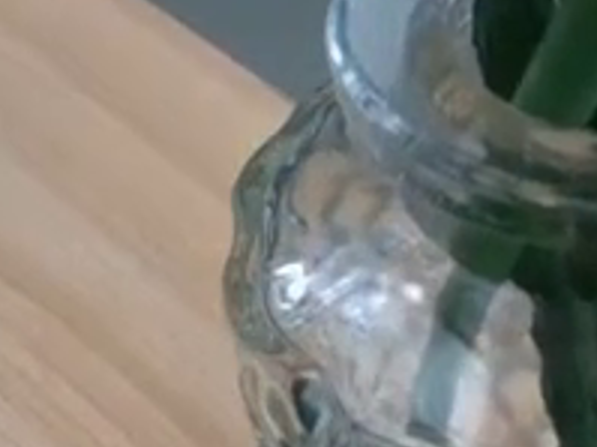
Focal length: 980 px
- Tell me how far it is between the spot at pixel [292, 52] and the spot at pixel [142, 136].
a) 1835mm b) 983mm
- a
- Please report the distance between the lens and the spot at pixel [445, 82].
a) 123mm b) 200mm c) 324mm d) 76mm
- d
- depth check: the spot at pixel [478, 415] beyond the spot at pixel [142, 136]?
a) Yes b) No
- b
